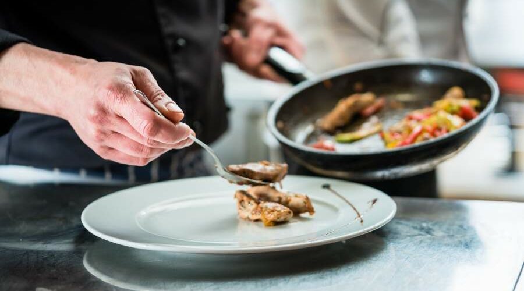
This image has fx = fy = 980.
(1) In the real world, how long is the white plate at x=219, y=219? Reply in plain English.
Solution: Tip to tip, the white plate at x=219, y=219 measures about 293mm.
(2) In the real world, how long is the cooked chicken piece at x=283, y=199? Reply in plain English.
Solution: Tip to tip, the cooked chicken piece at x=283, y=199 measures about 66mm.
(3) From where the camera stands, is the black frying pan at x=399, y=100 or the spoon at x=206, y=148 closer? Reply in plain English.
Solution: Of the black frying pan at x=399, y=100 and the spoon at x=206, y=148, nearest the camera position is the spoon.
